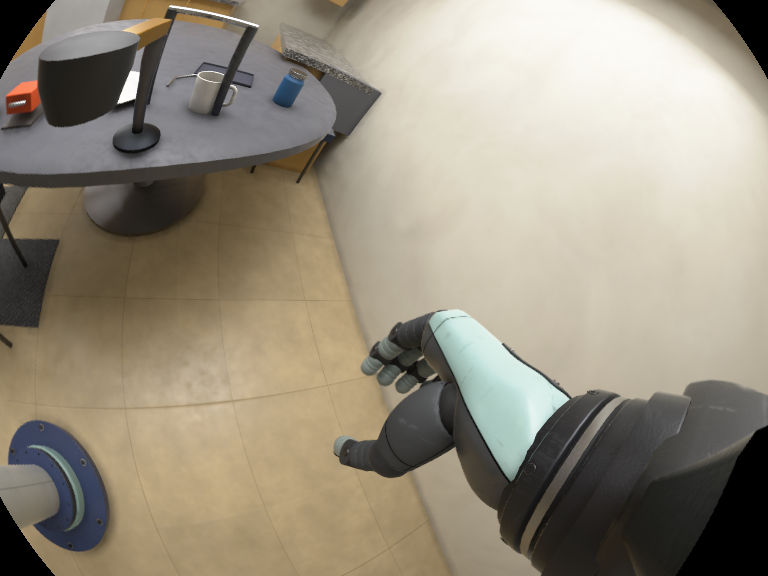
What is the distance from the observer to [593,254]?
631mm

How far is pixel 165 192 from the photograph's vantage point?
0.99 m

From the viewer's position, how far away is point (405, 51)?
1.24m

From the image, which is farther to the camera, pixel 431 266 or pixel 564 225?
pixel 431 266

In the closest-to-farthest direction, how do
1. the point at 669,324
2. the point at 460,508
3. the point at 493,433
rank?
the point at 493,433 < the point at 669,324 < the point at 460,508

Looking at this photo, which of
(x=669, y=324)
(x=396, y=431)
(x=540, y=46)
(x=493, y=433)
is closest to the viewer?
(x=493, y=433)

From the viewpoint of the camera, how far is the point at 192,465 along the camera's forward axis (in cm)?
61.1

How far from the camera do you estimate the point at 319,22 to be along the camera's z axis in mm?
2015

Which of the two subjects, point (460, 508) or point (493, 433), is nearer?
point (493, 433)

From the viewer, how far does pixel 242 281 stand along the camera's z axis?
1139 millimetres

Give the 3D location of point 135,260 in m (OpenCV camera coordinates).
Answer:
(-1.109, -0.123, 0.800)

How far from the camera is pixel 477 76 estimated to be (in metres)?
0.90

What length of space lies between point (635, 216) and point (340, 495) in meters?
1.50

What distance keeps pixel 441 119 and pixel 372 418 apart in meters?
1.50

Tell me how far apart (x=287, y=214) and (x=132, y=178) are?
4.172ft

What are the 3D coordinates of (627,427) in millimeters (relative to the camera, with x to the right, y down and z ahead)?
(56, 32, 36)

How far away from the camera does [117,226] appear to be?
2.475 ft

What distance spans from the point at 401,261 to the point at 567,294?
0.75 m

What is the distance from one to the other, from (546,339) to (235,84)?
4.430 feet

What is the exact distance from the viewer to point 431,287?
110.9 centimetres

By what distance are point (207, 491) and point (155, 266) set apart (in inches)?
37.47

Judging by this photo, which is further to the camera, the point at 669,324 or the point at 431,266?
the point at 431,266

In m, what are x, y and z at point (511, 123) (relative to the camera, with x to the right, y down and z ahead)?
(0.501, -0.647, 0.811)
